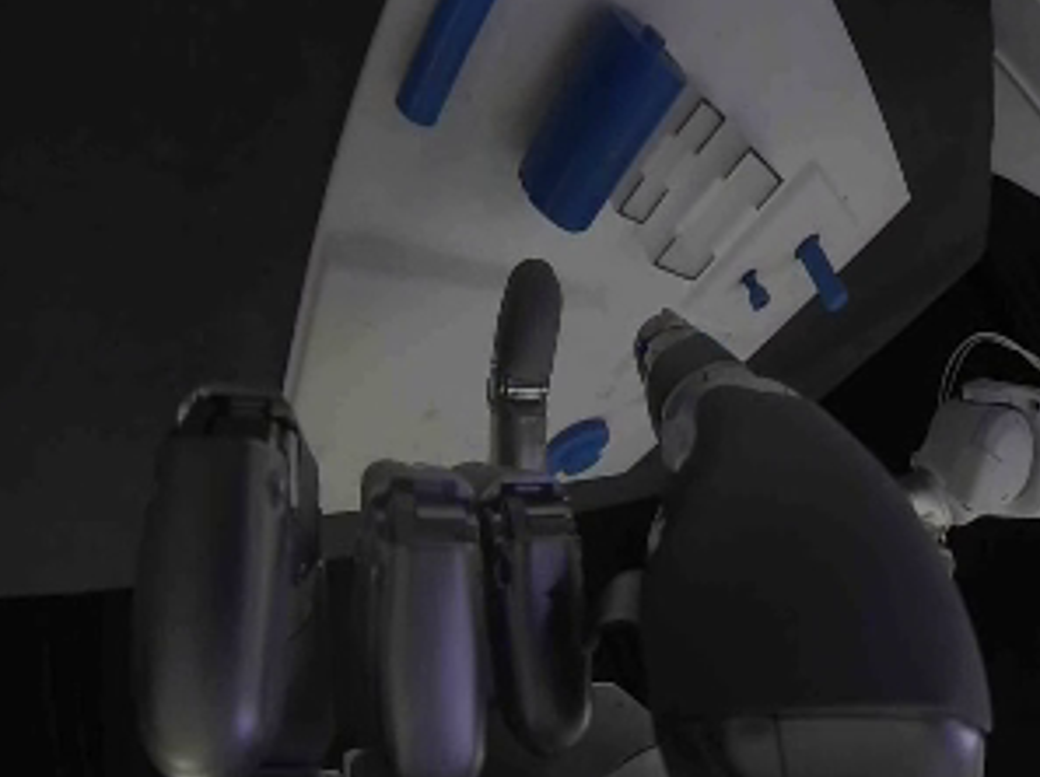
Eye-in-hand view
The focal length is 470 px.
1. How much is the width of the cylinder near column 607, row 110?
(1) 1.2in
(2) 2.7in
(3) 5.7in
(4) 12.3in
1
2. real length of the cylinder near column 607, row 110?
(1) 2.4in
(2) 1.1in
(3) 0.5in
1
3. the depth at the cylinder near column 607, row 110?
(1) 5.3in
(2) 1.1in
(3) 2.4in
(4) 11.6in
1
